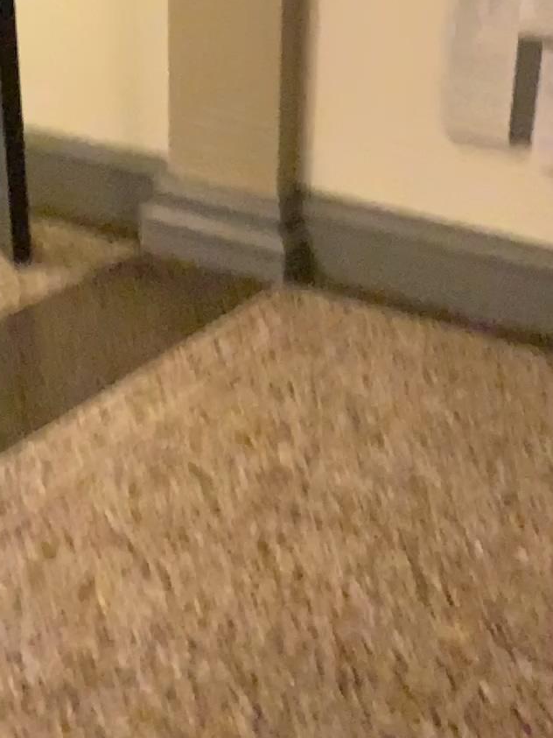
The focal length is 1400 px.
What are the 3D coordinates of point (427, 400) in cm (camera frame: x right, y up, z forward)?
(37, -8, 340)

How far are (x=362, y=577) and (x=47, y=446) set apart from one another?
2.74ft

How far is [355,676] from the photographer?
8.03 feet

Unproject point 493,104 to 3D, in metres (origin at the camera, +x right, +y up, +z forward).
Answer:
(0.55, 0.67, 3.51)

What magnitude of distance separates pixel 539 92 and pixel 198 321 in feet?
3.56

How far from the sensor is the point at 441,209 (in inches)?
145

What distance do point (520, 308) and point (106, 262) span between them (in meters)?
1.25

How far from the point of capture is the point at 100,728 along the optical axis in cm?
231

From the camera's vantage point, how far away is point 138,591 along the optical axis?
8.74 ft

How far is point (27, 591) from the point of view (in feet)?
8.71

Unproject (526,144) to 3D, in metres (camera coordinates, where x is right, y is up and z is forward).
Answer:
(0.63, 0.56, 3.49)

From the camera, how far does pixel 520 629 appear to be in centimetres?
257

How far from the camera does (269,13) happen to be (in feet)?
12.1

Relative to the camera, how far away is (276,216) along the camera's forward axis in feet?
12.8

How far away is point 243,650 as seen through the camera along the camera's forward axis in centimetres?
251
